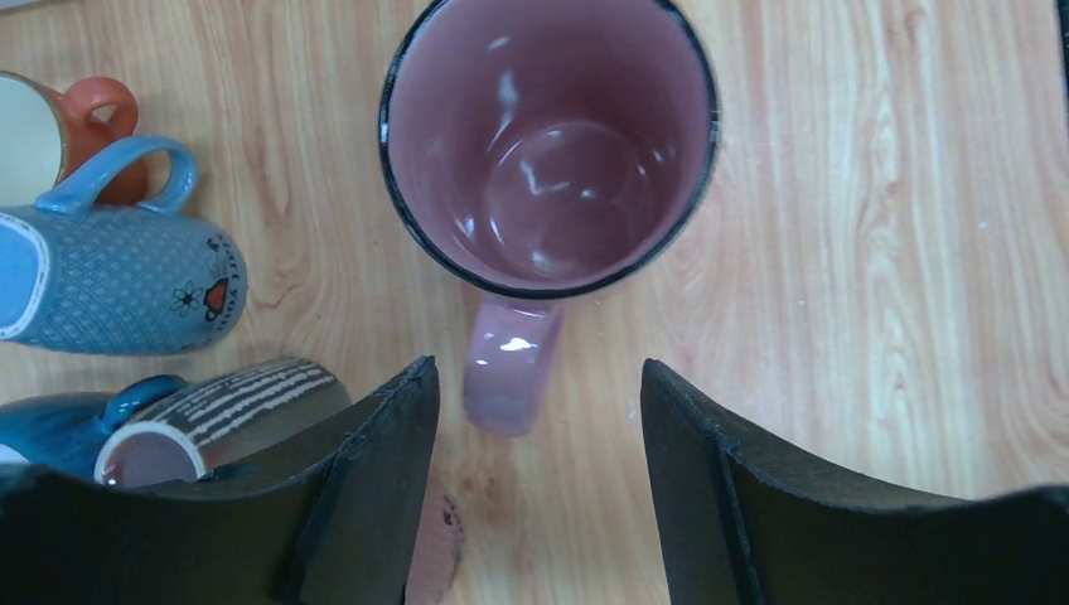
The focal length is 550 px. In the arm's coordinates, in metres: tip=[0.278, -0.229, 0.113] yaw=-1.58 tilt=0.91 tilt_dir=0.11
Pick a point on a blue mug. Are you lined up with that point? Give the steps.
Blue mug: at (57, 427)
Going straight down, the gripper lands at: (539, 371)
Error right in the picture ≈ -0.208 m
Error up in the picture ≈ -0.034 m
Picture right, in the arm's axes = (cos(yaw), sin(yaw)) = (cos(-1.58), sin(-1.58)) = (-0.009, -1.000)
Picture up, in the arm's axes = (-sin(yaw), cos(yaw)) = (1.000, -0.009)
Move = error right × picture right + error up × picture up = -0.208 × (-0.009, -1.000) + (-0.034) × (1.000, -0.009) = (-0.032, 0.208) m
Goal = tip + move = (0.278, -0.229) + (-0.032, 0.208) = (0.246, -0.021) m
Length of the move = √((-0.032)² + 0.208²) = 0.210 m
Lined up (within 0.02 m)? 0.210 ≥ 0.02, so no
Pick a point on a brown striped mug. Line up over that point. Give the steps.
Brown striped mug: at (232, 415)
Going straight down, the gripper lands at: (539, 371)
Error right in the picture ≈ -0.118 m
Error up in the picture ≈ -0.023 m
Picture right, in the arm's axes = (cos(yaw), sin(yaw)) = (cos(-1.58), sin(-1.58)) = (-0.009, -1.000)
Picture up, in the arm's axes = (-sin(yaw), cos(yaw)) = (1.000, -0.009)
Move = error right × picture right + error up × picture up = -0.118 × (-0.009, -1.000) + (-0.023) × (1.000, -0.009) = (-0.022, 0.118) m
Goal = tip + move = (0.278, -0.229) + (-0.022, 0.118) = (0.256, -0.111) m
Length of the move = √((-0.022)² + 0.118²) = 0.120 m
Lined up before the move (within 0.02 m)? 0.120 ≥ 0.02, so no
